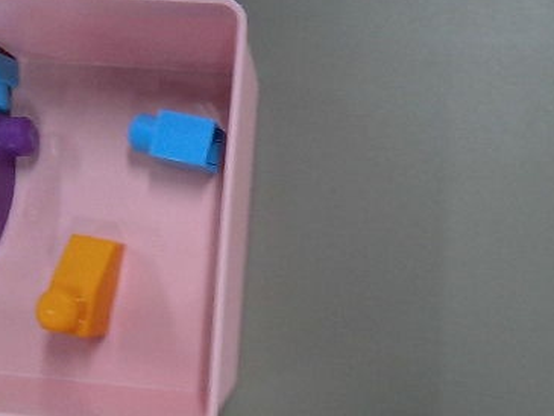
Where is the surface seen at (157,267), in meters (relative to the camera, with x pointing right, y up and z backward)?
(-0.082, -0.042, -0.488)

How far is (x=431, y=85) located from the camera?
47.9 centimetres

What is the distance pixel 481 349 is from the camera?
451 mm

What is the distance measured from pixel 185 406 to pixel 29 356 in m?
0.130

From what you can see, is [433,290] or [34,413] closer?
[34,413]

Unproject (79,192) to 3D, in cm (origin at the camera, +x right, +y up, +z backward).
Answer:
(-13.8, 1.1, -50.3)

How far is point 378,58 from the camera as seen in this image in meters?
0.487

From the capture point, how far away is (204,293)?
0.481 metres

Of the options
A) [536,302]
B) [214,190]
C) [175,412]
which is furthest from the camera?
[214,190]

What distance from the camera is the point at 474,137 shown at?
0.471 metres

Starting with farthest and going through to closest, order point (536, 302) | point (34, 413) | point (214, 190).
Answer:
point (214, 190) → point (536, 302) → point (34, 413)

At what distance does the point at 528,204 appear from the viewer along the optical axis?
1.508 feet

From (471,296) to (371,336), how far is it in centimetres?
7.2

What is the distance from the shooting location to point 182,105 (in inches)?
19.72

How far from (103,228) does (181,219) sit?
5.5 centimetres

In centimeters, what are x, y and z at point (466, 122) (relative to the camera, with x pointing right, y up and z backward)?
(12.9, 5.8, -47.3)

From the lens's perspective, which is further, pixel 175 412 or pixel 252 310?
pixel 252 310

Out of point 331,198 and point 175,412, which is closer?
point 175,412

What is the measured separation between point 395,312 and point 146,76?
0.239 m

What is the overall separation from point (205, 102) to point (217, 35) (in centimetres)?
6.8

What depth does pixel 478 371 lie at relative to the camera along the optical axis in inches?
17.69

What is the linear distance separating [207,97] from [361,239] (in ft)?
0.481

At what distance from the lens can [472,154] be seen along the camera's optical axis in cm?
46.9
